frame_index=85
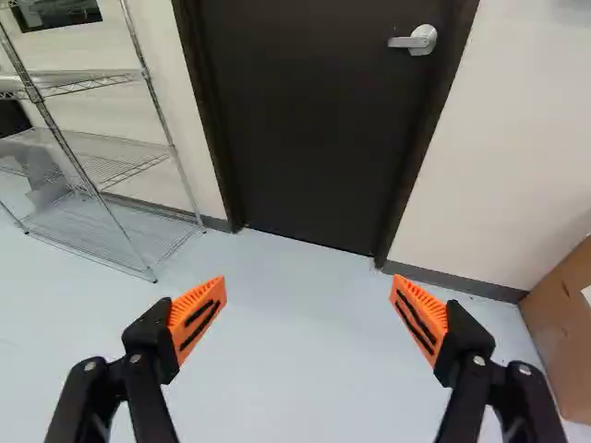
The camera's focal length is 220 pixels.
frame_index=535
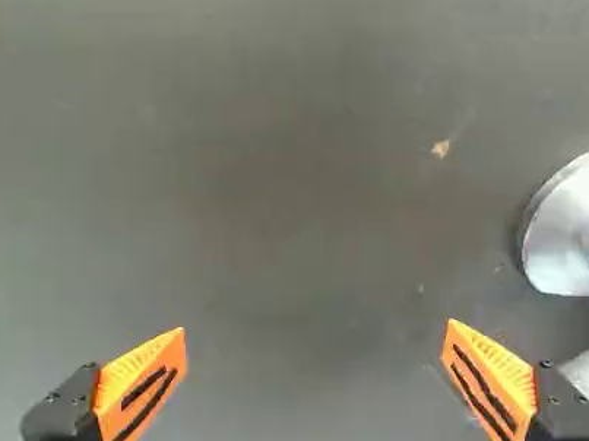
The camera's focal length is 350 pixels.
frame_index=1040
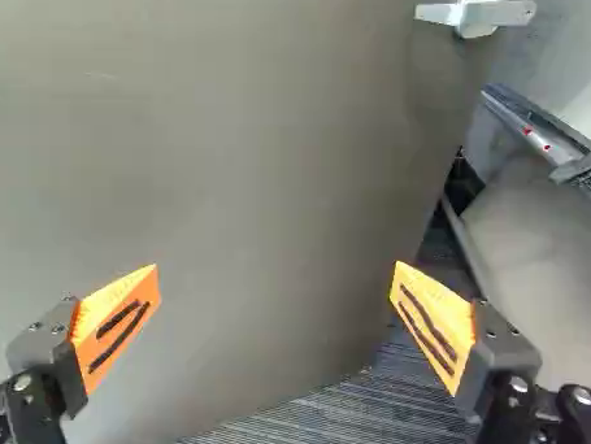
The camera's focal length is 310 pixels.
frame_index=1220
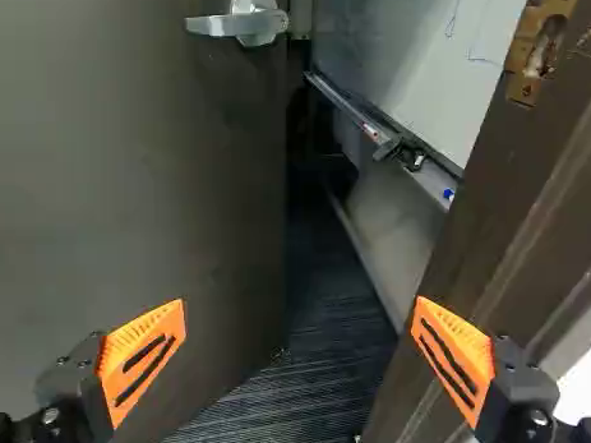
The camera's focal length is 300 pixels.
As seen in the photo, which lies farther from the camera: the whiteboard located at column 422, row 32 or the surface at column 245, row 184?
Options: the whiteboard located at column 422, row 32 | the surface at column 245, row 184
the whiteboard located at column 422, row 32
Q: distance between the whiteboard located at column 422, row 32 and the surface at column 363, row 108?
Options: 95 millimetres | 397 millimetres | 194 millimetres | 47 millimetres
397 millimetres
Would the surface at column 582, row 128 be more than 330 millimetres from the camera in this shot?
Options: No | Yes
No
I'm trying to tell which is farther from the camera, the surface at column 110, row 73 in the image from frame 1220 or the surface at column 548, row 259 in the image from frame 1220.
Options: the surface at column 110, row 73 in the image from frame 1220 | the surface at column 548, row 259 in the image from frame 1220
the surface at column 110, row 73 in the image from frame 1220
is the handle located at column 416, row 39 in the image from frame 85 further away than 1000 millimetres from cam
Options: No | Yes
No
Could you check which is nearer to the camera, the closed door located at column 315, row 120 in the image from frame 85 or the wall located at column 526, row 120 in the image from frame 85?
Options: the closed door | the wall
the wall
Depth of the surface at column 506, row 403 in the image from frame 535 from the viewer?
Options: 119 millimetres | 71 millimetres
119 millimetres
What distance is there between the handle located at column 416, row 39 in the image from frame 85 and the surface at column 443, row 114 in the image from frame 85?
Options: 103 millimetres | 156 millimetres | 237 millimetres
237 millimetres
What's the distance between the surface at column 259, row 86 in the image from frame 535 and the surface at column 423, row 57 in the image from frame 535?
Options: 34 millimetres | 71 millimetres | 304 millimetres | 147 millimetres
71 millimetres
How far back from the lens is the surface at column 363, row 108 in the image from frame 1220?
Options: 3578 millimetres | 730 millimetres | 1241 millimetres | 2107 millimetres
1241 millimetres
